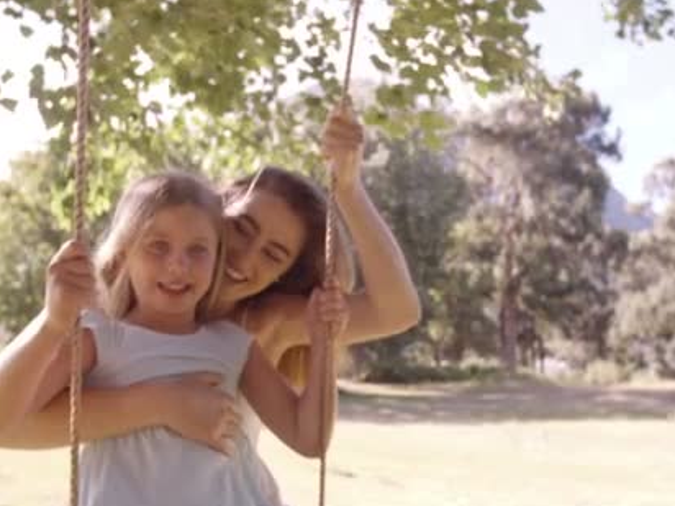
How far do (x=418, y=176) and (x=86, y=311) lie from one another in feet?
55.5

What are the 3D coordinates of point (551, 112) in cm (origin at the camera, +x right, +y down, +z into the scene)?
(88, -58, 430)

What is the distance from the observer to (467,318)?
75.8 feet

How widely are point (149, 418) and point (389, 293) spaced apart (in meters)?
0.57

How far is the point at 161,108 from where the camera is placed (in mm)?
3903

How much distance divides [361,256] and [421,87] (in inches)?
65.2

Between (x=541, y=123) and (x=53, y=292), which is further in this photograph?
(x=541, y=123)

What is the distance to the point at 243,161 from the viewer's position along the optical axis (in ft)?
14.3

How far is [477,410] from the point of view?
46.8 ft

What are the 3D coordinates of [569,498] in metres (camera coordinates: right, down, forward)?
(1.54, 1.63, 6.93)

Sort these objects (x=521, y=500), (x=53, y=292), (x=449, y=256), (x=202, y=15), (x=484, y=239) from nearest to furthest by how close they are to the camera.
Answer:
(x=53, y=292) < (x=202, y=15) < (x=521, y=500) < (x=449, y=256) < (x=484, y=239)

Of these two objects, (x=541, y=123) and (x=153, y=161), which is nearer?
(x=153, y=161)

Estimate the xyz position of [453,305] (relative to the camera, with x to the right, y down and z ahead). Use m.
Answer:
(2.43, 1.10, 21.95)

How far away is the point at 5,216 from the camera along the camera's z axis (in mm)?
15447

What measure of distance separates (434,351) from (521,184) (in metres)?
4.48

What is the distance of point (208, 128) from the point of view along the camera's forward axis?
4.32 metres

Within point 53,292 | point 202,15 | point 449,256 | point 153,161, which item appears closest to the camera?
point 53,292

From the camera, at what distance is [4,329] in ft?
49.7

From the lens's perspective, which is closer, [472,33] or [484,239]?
[472,33]

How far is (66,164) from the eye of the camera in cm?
370

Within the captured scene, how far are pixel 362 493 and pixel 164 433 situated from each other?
5.51 m

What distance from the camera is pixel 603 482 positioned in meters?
7.73

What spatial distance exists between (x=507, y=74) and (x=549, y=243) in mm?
21513
